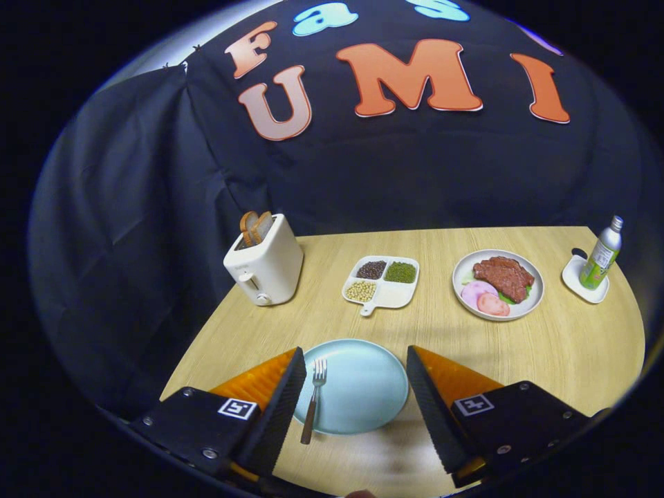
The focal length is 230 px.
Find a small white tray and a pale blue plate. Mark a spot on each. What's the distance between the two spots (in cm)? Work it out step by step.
Small white tray: at (393, 292), depth ~ 47.2 cm
Pale blue plate: at (363, 393), depth ~ 30.1 cm
Gap in the image plane ~ 17.6 cm
Depth gap = 47.2 - 30.1 = 17.1 cm
Straight-line distance = sqrt(gap in the image plane**2 + depth gap**2) = sqrt(17.6**2 + 17.1**2) = 24.5 cm
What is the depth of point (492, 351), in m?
0.31
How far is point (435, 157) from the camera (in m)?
0.54
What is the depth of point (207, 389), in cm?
33.9
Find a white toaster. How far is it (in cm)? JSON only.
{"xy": [261, 265], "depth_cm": 45.1}
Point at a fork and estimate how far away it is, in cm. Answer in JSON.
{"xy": [319, 365], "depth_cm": 36.0}
